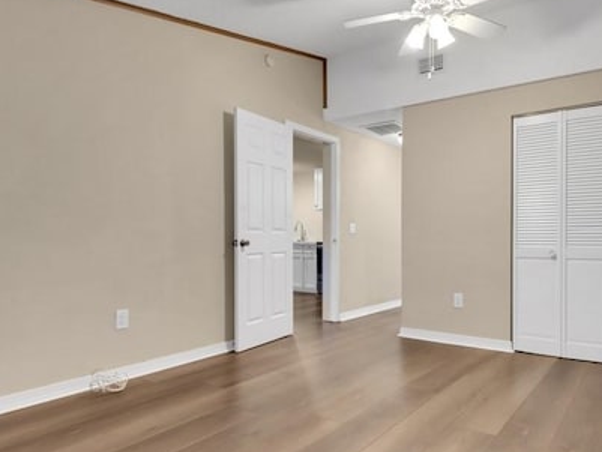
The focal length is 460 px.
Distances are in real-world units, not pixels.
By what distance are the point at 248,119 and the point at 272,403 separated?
2.36m

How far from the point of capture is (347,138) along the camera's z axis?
5.27 m

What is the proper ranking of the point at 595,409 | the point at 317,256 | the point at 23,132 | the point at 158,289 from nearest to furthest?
the point at 595,409 < the point at 23,132 < the point at 158,289 < the point at 317,256

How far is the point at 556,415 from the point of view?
2.33 m

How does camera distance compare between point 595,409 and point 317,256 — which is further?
point 317,256

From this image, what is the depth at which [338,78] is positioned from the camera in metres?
4.85

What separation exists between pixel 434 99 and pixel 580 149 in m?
1.30

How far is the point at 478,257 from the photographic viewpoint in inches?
153

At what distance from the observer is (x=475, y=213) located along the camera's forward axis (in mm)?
3926

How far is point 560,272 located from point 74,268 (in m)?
3.48

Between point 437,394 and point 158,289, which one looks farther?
point 158,289

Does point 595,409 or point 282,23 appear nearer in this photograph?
point 595,409

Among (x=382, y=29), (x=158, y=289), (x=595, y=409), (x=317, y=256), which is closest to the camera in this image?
(x=595, y=409)

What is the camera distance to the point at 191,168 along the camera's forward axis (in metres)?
3.73

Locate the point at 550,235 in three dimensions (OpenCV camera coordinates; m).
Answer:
(1.98, 0.07, 3.55)

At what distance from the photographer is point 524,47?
3.68 m

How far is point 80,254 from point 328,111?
2.88 m

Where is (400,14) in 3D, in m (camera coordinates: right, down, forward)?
(0.65, -1.37, 3.10)

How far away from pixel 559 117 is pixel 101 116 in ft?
10.9

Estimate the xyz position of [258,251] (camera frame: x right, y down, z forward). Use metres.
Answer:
(-0.36, 0.23, 4.06)

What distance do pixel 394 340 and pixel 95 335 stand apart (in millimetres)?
2471

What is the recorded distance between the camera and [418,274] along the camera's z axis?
423cm

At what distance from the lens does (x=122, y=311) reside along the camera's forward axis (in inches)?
127
